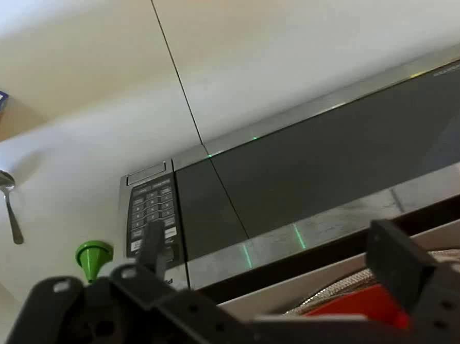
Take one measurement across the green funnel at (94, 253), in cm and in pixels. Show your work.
Real size ≈ 6.4 cm
Edge pixels: (82, 268), (104, 242)
Size in pixels = √((104 - 82)² + (268 - 242)²) = 34 px
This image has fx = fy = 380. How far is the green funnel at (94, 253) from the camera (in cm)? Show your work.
Depth = focal length × real size / size in pixels = 380 × 6.4 / 34 = 71.5 cm
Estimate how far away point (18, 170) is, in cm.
60.2
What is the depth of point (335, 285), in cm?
37.1
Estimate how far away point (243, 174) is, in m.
0.50
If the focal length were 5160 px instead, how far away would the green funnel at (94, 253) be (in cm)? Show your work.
Depth = focal length × real size / size in pixels = 5160 × 6.4 / 34 = 971.3 cm
